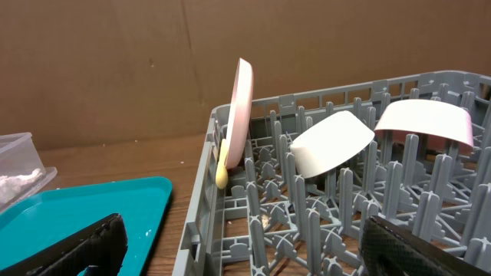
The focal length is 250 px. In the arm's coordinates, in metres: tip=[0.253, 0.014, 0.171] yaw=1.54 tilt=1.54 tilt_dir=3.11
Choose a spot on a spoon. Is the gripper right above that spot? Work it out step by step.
Spoon: pixel (222, 170)
Where the gripper would land: below the image
Error right in the image ≈ -0.049 m
Error up in the image ≈ 0.224 m
Image right, in the arm's axes = (cos(yaw), sin(yaw)) = (cos(1.54), sin(1.54)) = (0.031, 1.000)
Image up, in the arm's axes = (-sin(yaw), cos(yaw)) = (-1.000, 0.031)
Move = error right × image right + error up × image up = -0.049 × (0.031, 1.000) + 0.224 × (-1.000, 0.031) = (-0.226, -0.042) m
Goal = tip + move = (0.253, 0.014) + (-0.226, -0.042) = (0.027, -0.028) m
Distance to move = √((-0.226)² + (-0.042)²) = 0.230 m
Lined up (within 0.02 m)? 0.230 ≥ 0.02, so no
